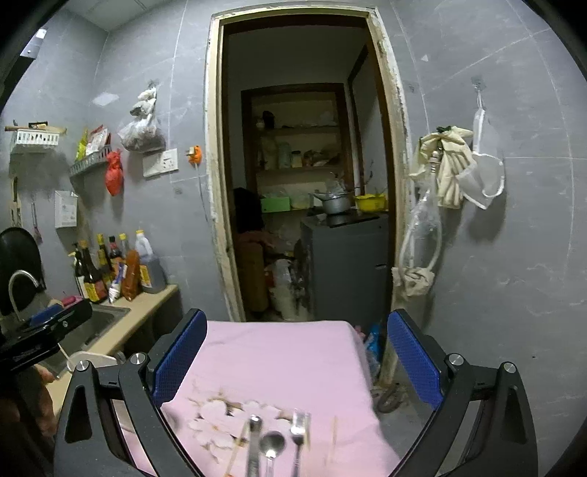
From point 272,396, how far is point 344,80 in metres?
2.30

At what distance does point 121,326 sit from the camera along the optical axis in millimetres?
519

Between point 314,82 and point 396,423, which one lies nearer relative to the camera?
point 396,423

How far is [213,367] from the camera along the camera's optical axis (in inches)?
15.72

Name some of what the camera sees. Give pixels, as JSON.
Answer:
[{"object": "spoon", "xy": [272, 446]}]

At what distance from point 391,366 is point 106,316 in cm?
130.6

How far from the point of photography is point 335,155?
194.3 cm

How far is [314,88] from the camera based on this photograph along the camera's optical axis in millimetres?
1689

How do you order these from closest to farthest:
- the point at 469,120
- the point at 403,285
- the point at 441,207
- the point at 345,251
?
the point at 469,120 < the point at 441,207 < the point at 403,285 < the point at 345,251

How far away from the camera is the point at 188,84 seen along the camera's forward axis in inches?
25.35

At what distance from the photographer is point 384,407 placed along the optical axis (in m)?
0.87

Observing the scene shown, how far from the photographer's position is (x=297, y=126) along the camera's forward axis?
183.3 centimetres

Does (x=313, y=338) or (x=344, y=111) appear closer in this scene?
(x=313, y=338)

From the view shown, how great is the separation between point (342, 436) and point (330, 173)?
203.0cm

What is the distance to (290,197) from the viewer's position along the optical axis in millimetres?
2039

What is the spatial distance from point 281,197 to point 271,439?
70.96 inches

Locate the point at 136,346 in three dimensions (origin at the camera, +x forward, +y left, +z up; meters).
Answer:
(0.711, 0.669, -0.415)

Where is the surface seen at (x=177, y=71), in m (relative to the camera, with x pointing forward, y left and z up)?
(0.620, 0.489, 0.726)
